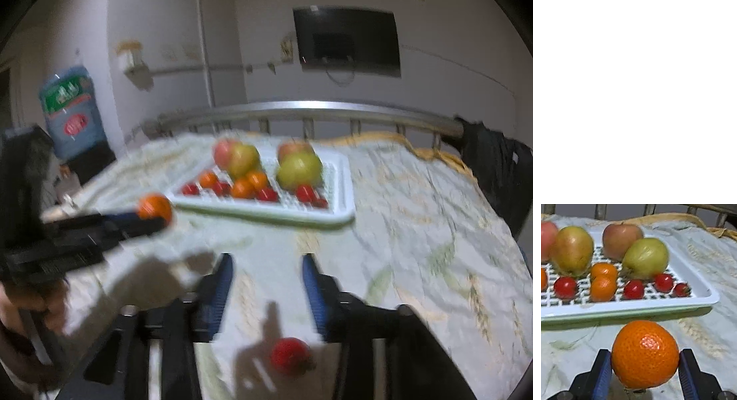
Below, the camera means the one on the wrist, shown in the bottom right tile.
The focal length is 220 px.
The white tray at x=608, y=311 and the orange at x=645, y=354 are 6 inches apart.
